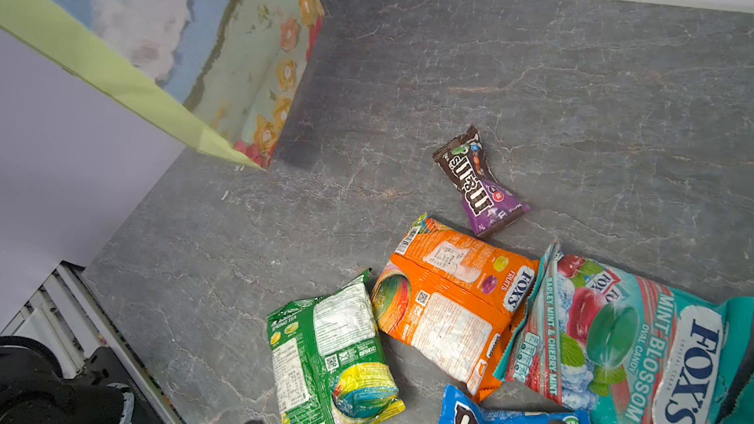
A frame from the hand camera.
Query: Looking at the orange pouch, how wide is it?
Result: 13.8 cm
Query: Please tell me the depth of the green packet as seen from the camera.
Result: 30.1 cm
